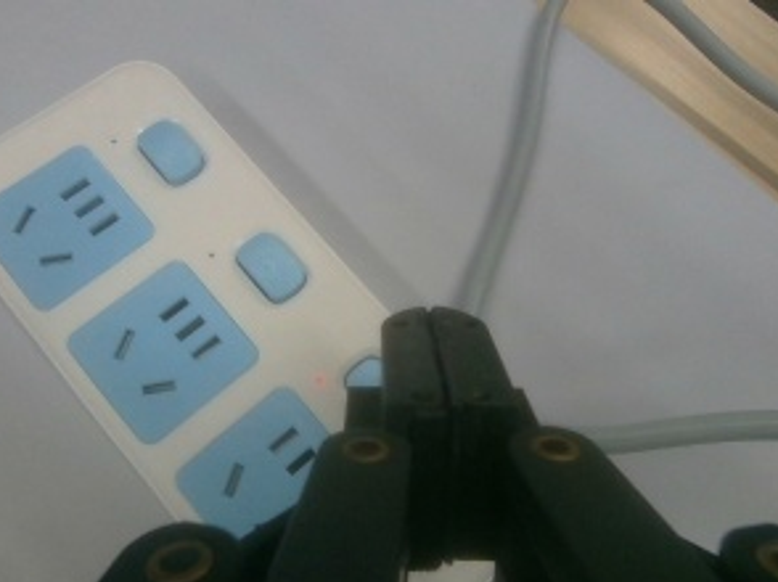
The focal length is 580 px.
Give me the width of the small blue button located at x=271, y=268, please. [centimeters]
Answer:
Around 1.2 cm.
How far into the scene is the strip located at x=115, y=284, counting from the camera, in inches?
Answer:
Around 5.6 in.
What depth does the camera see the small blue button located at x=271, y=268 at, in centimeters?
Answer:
Around 14.8 cm.
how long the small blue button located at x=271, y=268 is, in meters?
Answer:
Around 0.019 m.
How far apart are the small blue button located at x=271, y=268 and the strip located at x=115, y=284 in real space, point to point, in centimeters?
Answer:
Around 3.9 cm.
